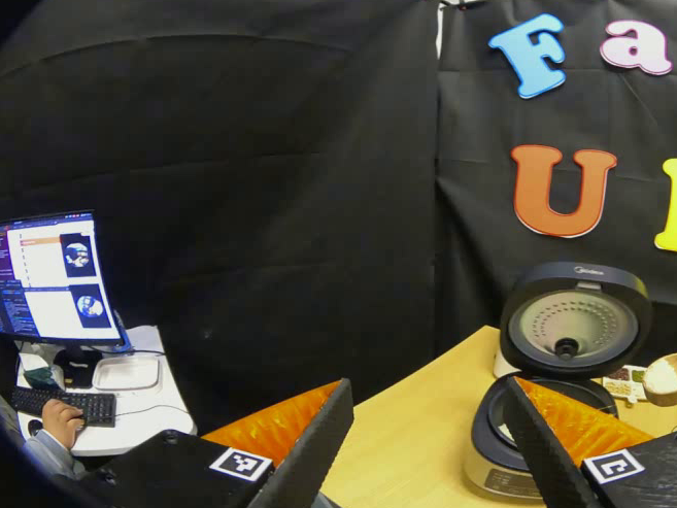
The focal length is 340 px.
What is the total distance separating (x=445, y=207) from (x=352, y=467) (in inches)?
36.01

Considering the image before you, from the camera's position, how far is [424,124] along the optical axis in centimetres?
98.3

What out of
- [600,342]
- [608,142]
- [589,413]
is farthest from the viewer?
[608,142]

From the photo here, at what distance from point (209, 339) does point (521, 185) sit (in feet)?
3.418

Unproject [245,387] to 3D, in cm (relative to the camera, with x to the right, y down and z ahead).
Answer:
(-31.7, 45.8, 92.6)

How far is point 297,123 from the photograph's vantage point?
80.0cm

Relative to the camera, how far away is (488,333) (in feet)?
2.876

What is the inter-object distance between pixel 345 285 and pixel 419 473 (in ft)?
2.167

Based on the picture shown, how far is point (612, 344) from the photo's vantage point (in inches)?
13.04

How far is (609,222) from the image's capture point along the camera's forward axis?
66.1 cm

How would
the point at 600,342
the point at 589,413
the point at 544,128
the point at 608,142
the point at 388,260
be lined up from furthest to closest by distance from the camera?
the point at 388,260 → the point at 544,128 → the point at 608,142 → the point at 600,342 → the point at 589,413

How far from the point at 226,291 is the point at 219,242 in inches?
5.63

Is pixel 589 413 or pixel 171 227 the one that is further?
pixel 171 227

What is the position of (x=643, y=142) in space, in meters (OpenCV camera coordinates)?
(0.770, -0.347, 0.536)

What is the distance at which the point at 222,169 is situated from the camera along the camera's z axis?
2.453 feet

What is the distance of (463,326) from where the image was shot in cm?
109.0

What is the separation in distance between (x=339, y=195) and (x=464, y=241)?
45.4 centimetres

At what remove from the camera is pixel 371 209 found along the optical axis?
0.978 m

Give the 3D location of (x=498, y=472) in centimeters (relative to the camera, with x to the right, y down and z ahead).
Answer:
(17.5, 33.0, 30.2)

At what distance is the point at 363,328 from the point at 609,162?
3.165 ft

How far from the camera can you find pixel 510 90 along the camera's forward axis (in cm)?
82.5

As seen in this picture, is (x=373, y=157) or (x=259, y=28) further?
(x=373, y=157)

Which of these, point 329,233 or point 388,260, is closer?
point 329,233
